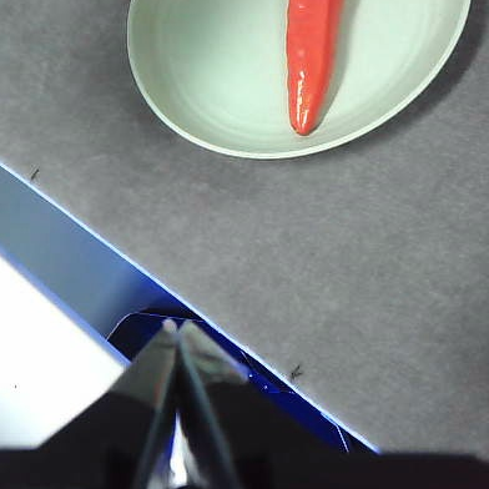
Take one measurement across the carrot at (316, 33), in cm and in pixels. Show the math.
Actual size ≈ 2.8 cm
Endpoints: (287, 33), (337, 34)
Size in pixels = √((337 − 287)² + (34 − 33)²) = 50 px
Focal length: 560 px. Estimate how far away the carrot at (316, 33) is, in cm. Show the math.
Depth = focal length × actual size ÷ size in pixels = 560 × 2.8 ÷ 50 = 31.4 cm
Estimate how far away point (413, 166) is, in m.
0.307
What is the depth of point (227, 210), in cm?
33.7
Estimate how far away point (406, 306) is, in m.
0.291
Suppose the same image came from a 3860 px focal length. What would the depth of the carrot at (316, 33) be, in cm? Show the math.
Depth = focal length × actual size ÷ size in pixels = 3860 × 2.8 ÷ 50 = 216.2 cm
